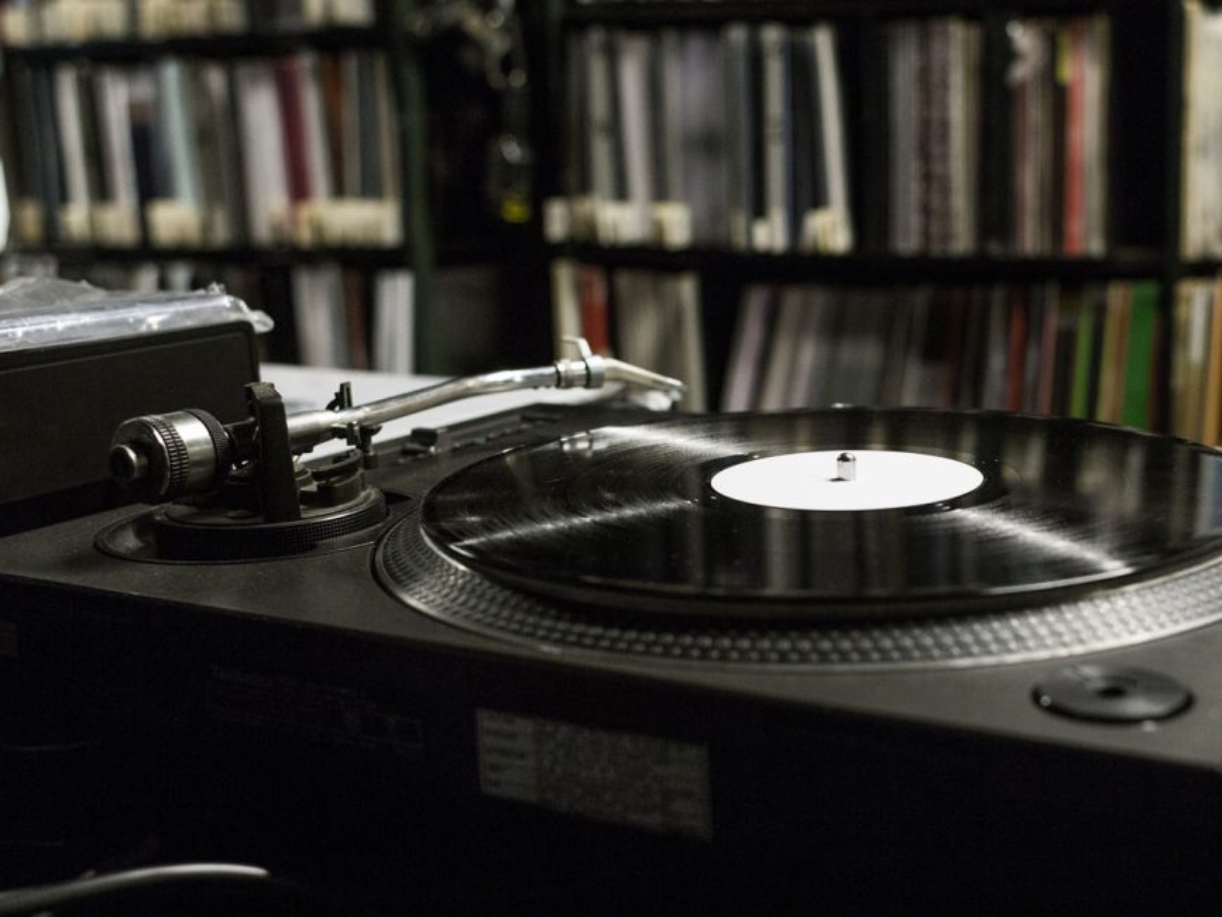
* **the white record label near [847, 481] length:** 10.1 centimetres
